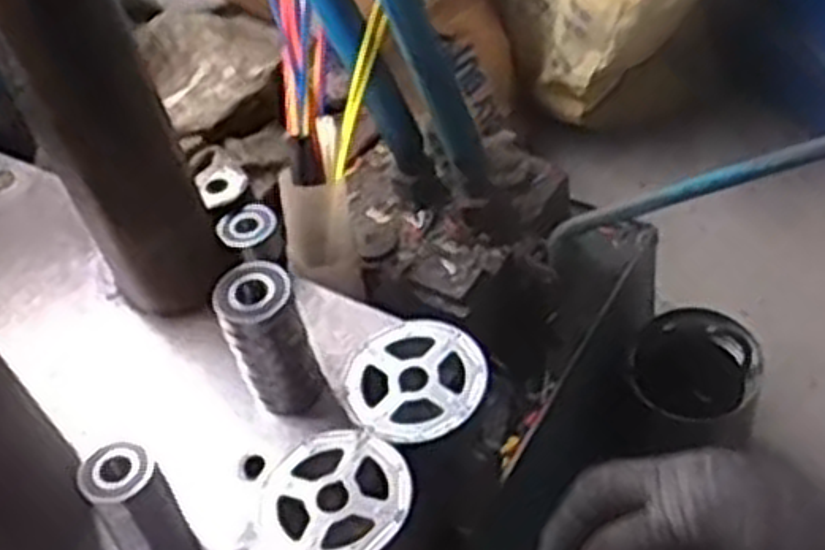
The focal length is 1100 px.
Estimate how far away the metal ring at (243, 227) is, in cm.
67.4
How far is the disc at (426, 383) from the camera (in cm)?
60.1
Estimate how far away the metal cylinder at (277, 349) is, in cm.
59.7
